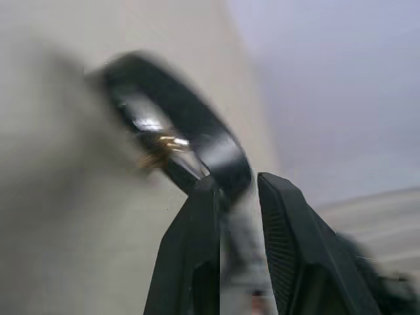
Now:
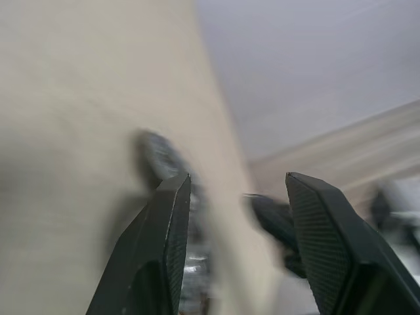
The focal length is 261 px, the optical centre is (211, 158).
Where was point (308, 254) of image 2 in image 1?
on the gripper
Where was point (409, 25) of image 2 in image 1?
out of view
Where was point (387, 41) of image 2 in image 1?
out of view
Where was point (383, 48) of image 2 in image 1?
out of view
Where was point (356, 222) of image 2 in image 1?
on the gripper
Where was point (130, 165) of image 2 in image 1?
hidden
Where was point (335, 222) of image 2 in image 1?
on the gripper
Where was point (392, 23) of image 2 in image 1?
out of view
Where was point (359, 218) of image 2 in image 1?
on the gripper
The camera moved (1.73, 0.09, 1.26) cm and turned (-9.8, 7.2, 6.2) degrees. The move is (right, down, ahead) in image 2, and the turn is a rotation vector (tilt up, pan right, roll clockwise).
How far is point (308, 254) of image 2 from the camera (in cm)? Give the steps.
Match in image 1: it moves with the camera, so can't triangulate
Estimated depth ≈ 8.4 cm
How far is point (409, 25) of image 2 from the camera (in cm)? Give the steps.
Match in image 1: out of view, so can't triangulate
Estimated depth ≈ 91.0 cm
